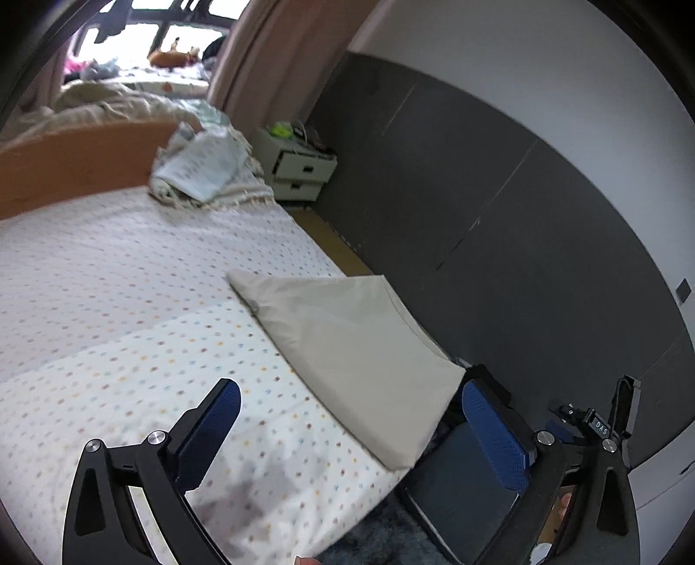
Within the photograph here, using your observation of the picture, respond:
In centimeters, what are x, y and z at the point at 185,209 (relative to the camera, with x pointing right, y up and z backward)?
(-38.9, 21.8, -51.8)

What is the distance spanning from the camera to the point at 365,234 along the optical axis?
1.48 m

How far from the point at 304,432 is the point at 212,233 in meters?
0.45

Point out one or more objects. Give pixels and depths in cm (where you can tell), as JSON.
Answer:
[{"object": "bed", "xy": [109, 283]}, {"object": "wooden headboard", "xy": [74, 170]}, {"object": "crumpled blanket", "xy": [204, 170], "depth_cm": 59.5}, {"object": "beige garment", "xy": [348, 343], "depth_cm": 46.4}, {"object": "white nightstand", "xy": [300, 170], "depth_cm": 134.8}]

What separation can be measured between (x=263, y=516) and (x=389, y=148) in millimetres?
1516

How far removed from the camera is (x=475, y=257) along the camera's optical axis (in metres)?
1.12

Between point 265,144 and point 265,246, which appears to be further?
point 265,144

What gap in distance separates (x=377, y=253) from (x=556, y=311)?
0.98 metres

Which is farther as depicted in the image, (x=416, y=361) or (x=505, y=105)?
(x=505, y=105)

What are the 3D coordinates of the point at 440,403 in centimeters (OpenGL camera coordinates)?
(17.4, -19.5, -46.2)

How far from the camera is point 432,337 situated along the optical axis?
4.500 ft

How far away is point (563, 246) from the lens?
0.85 metres

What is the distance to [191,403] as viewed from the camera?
0.941 feet

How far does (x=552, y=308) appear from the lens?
3.056 feet

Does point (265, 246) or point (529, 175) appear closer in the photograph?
point (265, 246)

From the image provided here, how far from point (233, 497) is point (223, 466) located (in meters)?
0.04

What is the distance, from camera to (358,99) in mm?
1261

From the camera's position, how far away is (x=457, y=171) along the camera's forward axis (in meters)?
1.07
